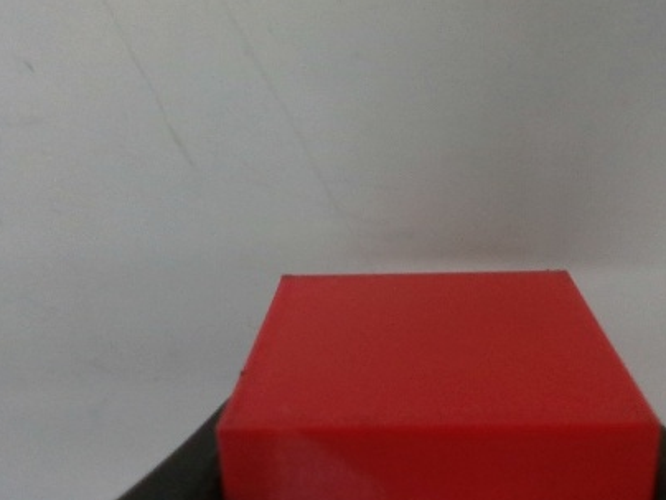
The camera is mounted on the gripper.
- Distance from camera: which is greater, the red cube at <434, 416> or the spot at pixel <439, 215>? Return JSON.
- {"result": "spot at pixel <439, 215>"}
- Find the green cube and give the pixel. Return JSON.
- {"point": null}
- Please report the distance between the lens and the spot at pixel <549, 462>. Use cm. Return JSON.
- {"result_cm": 8.8}
